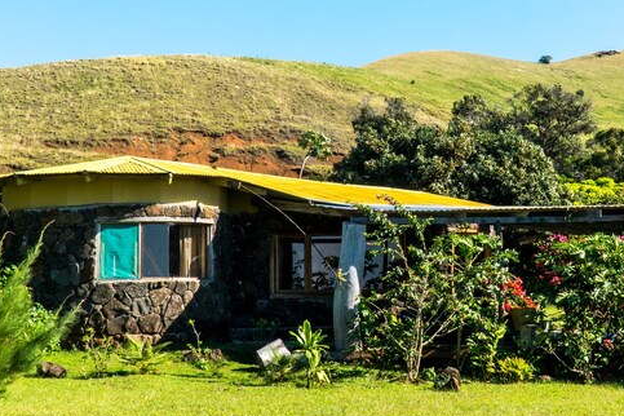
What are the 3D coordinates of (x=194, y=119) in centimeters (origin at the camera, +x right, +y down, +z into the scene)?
(-726, -563, 5648)

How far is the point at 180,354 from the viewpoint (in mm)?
15660

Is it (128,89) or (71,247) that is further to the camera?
(128,89)

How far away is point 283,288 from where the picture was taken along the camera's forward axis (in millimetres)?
19127

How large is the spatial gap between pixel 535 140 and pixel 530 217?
31.6m

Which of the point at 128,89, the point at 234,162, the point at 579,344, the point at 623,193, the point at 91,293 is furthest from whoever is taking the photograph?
the point at 128,89

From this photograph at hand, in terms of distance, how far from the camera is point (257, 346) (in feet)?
54.1

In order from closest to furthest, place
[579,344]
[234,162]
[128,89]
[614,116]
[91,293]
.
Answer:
1. [579,344]
2. [91,293]
3. [234,162]
4. [128,89]
5. [614,116]

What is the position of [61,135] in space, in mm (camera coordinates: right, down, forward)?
(-14390, -4352, 53088)

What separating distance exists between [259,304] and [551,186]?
57.4 feet

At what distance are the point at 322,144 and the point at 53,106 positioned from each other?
20.1m

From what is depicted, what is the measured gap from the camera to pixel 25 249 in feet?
56.5

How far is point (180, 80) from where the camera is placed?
6498 cm

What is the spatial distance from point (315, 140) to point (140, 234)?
29.0 meters

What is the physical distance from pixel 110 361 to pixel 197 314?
99.4 inches

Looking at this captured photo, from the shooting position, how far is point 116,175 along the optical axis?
53.8 ft

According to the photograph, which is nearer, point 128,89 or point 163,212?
point 163,212

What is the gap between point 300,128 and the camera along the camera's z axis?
5687 centimetres

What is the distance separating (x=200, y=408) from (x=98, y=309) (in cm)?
626

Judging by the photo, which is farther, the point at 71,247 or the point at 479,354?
the point at 71,247

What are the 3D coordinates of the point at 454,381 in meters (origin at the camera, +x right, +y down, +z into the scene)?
(1.95, 2.33, 12.24)

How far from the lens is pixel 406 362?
13607mm

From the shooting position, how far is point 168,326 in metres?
17.0
